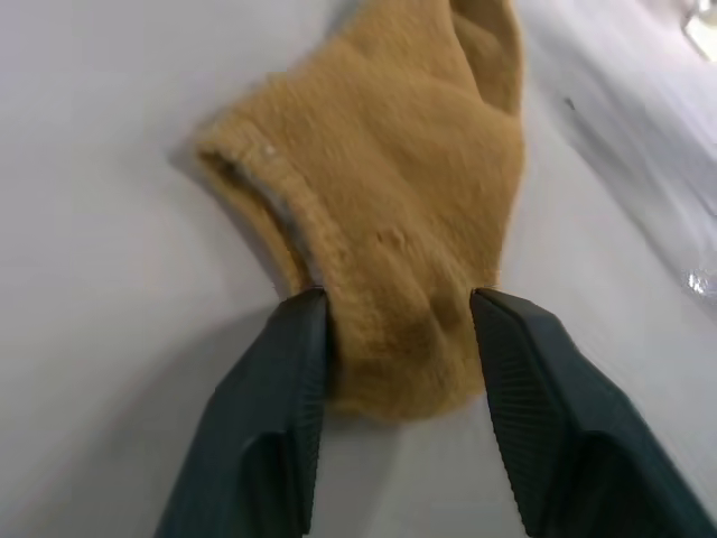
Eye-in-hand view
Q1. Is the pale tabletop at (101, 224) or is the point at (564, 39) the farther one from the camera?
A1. The point at (564, 39)

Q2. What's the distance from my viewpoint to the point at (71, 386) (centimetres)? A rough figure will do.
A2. 7 cm

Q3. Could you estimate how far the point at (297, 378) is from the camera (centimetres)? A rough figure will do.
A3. 7 cm

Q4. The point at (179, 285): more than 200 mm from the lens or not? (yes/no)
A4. No

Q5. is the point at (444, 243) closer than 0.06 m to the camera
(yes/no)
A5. No

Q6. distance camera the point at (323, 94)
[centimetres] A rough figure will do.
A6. 12 cm

